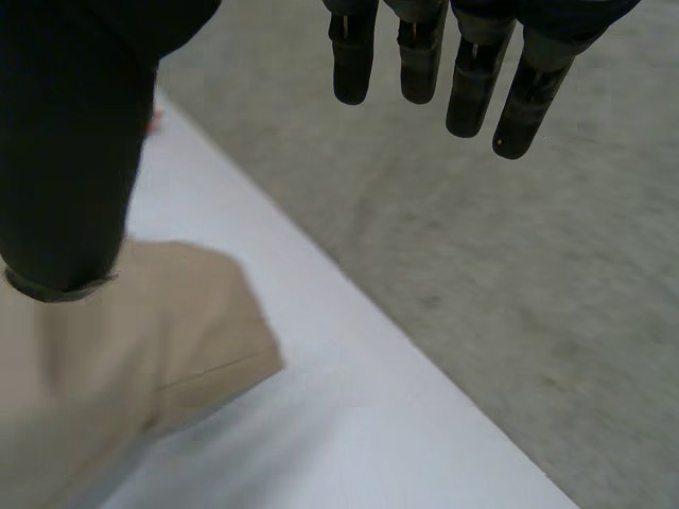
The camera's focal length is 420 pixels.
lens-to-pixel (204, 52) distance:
32.6 inches.
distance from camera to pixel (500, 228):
24.2 inches.
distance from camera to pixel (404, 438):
18.1 inches.
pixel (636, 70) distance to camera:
20.8 inches.
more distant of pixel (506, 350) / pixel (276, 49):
Pixel (276, 49).
